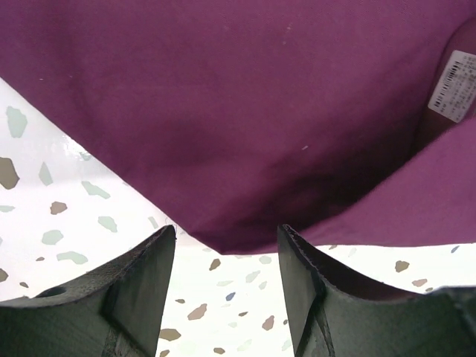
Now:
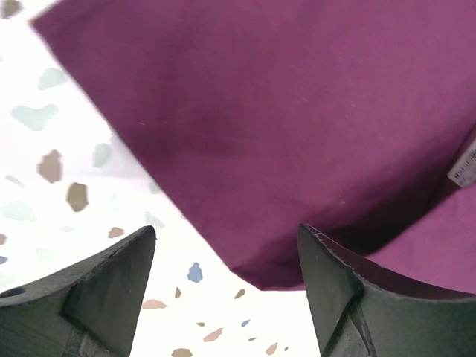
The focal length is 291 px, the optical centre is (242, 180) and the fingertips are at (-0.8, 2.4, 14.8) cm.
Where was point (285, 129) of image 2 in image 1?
[213, 67]
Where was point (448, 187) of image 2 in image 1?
[431, 121]
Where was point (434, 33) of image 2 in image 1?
out of view
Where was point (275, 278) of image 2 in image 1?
[239, 239]
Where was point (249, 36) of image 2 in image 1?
out of view
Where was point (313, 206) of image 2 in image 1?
[271, 155]
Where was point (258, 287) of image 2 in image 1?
[219, 251]
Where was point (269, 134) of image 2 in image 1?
[196, 77]
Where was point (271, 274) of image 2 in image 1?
[233, 237]
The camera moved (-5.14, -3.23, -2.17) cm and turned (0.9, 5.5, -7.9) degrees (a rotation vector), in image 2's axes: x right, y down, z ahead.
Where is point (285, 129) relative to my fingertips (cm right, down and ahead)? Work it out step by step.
Same point in image 1: (213, 67)
Lens distortion: small
Corrected for the turn = (213, 67) rotated by (-0.9, -5.5, 7.9) degrees = (200, 66)
Disparity in x = 200 - 285 = -85 px
Pixels from centre = 200 - 242 = -42 px
Depth = (focal length · move right - pixels from centre · move ahead) / disparity = (291 · (-5.14) - (-42) · (-2.17)) / (-85) = (-1495.74 - 91.14) / (-85) = -1586.88 / (-85) = 18.7 cm
Right of the camera = (x - centre x) · depth / focal length = (285 - 242) · 18.7 / 291 = 2.8 cm
Down from the camera = (y - centre y) · depth / focal length = (129 - 180) · 18.7 / 291 = -3.3 cm
Offset = (right, down, depth) - fingertips = (2.8, -3.3, 18.7) - (-0.8, 2.4, 14.8) = (3.6, -5.7, 3.9) cm
Between the fingers? no
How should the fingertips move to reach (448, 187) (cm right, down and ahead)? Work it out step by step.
Same point in image 1: (431, 121)
Lens distortion: small
Corrected for the turn = (431, 121) rotated by (-0.9, -5.5, 7.9) degrees = (399, 152)
Disparity in x = 399 - 448 = -49 px
Pixels from centre = 399 - 242 = 157 px
Depth = (focal length · move right - pixels from centre · move ahead) / disparity = (291 · (-5.14) - 157 · (-2.17)) / (-49) = (-1495.74 - (-340.69)) / (-49) = -1155.05 / (-49) = 23.6 cm
Right of the camera ≈ 16.9 cm
Down from the camera ≈ 0.6 cm
Offset = (right, down, depth) - fingertips = (16.9, 0.6, 23.6) - (-0.8, 2.4, 14.8) = (17.7, -1.8, 8.8) cm
Between the fingers? no
